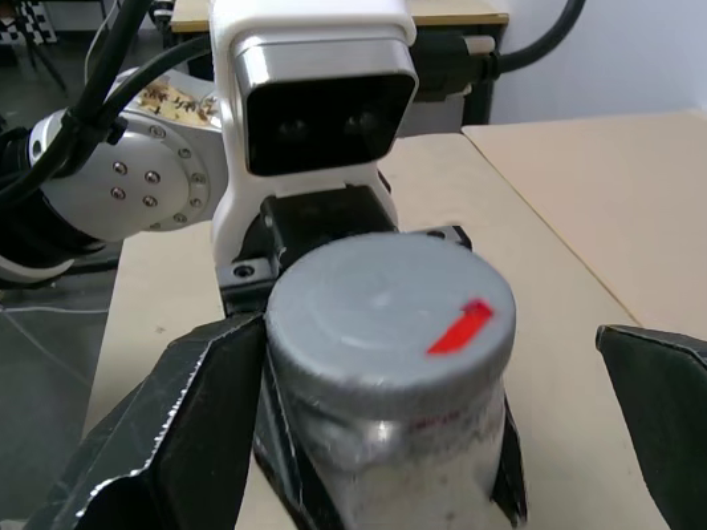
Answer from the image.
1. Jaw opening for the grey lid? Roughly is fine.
About 4 cm
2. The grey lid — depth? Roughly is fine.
About 9 cm
